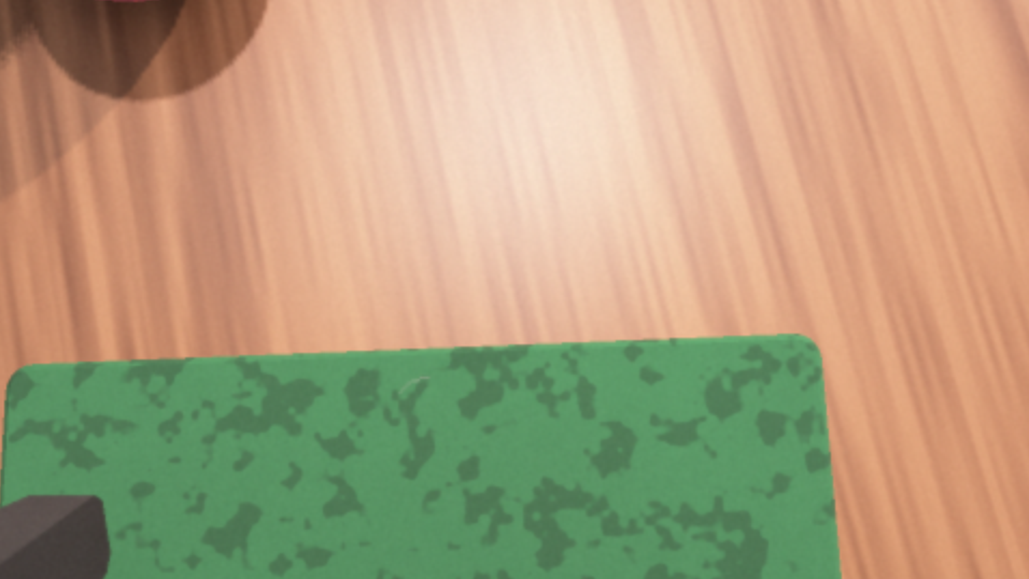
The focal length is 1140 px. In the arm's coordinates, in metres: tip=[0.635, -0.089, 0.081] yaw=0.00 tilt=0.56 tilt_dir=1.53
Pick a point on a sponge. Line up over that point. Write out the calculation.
Sponge: at (448, 530)
Spot straight below the gripper: (582, 534)
Error right in the image ≈ -0.017 m
Error up in the image ≈ 0.001 m
Image right, in the arm's axes = (cos(yaw), sin(yaw)) = (cos(0.00), sin(0.00)) = (1.000, 0.000)
Image up, in the arm's axes = (-sin(yaw), cos(yaw)) = (0.000, 1.000)
Move = error right × image right + error up × image up = -0.017 × (1.000, 0.000) + 0.001 × (0.000, 1.000) = (-0.017, 0.001) m
New position = tip + move = (0.635, -0.089) + (-0.017, 0.001) = (0.618, -0.088) m
Distance to move = √((-0.017)² + 0.001²) = 0.017 m
Already lined up (within 0.02 m)? 0.017 < 0.02, so yes
